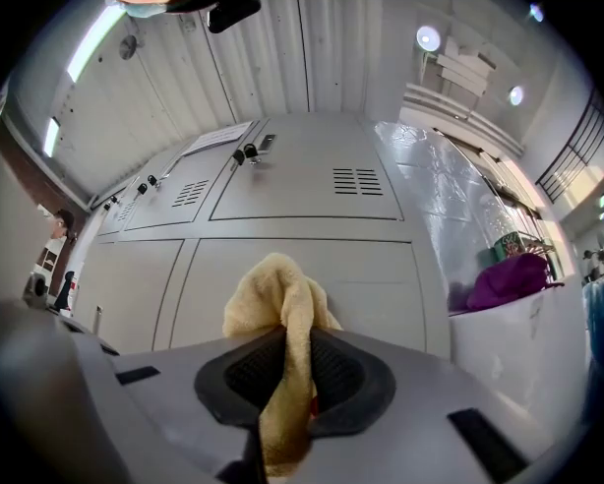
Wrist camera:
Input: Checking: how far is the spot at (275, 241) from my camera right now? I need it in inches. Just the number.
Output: 6.4
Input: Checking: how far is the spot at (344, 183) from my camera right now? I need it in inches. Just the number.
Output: 7.9
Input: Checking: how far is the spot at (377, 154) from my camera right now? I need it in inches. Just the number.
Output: 9.4
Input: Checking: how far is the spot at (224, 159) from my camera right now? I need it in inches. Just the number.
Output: 10.8
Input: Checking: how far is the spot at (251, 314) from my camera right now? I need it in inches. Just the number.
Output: 4.2
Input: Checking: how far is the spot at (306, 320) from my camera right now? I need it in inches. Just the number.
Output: 3.9
